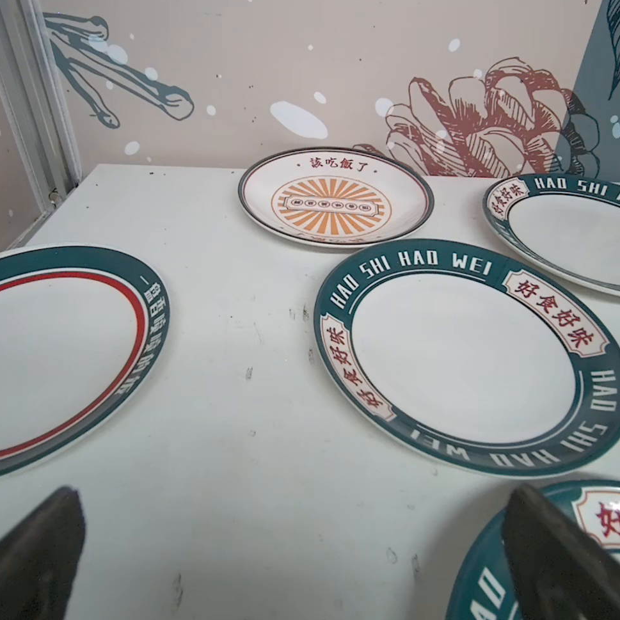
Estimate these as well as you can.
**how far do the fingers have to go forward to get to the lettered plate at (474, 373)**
14.0 cm

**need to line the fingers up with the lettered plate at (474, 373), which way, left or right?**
Right

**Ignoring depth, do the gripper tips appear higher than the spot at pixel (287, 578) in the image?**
Yes

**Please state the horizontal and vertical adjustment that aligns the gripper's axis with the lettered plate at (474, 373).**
Right: 11.3 cm; down: 8.6 cm

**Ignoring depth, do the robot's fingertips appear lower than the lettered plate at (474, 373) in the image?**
Yes

